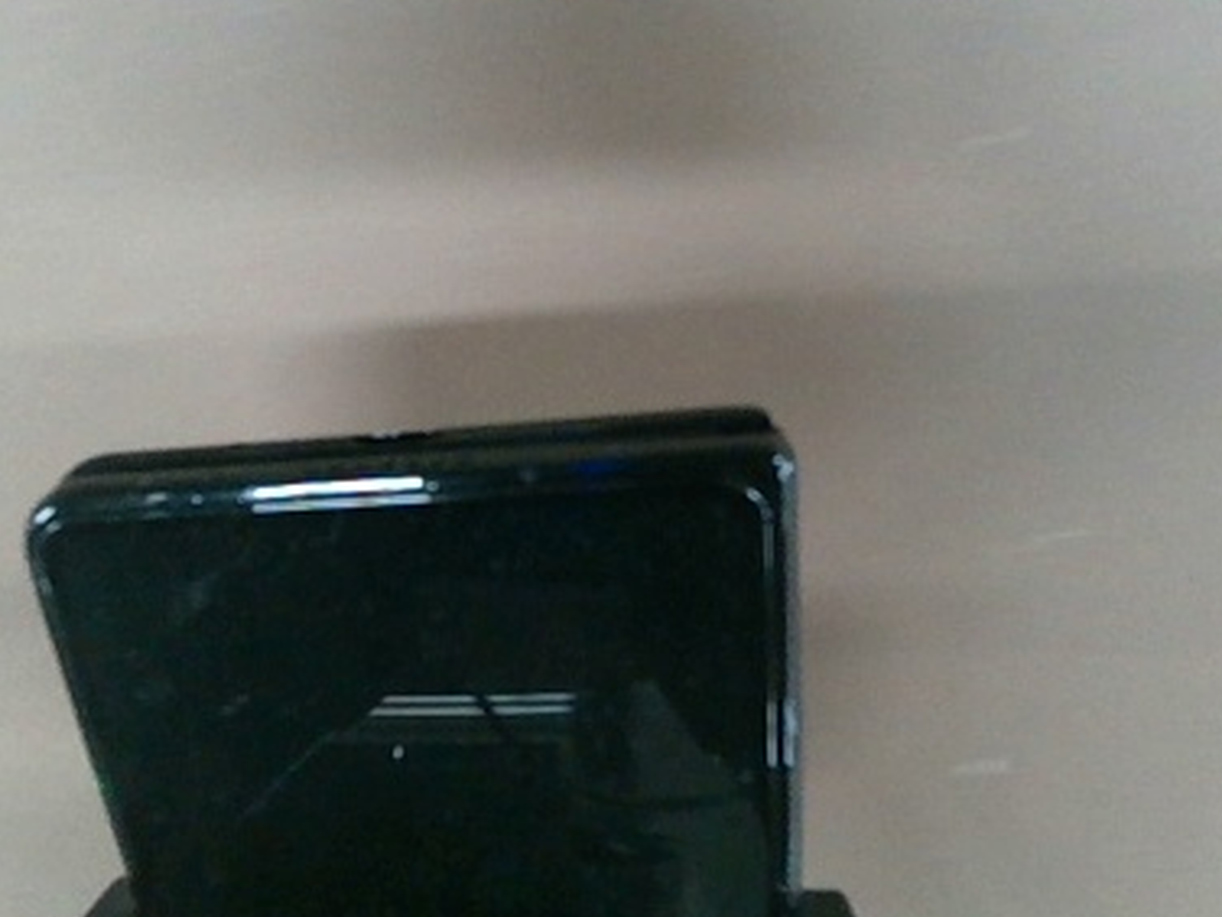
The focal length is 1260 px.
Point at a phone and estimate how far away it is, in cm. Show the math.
Location: (440, 700)
Endpoints: (119, 838), (795, 829)
Span in pixels = √((795 − 119)² + (838 − 829)²) = 676 px
Actual span ≈ 7.0 cm
Depth = focal length × actual span ÷ span in pixels = 1260 × 7.0 ÷ 676 = 13.0 cm
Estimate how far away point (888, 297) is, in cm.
18.1
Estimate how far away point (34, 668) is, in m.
0.21
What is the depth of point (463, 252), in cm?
18.2
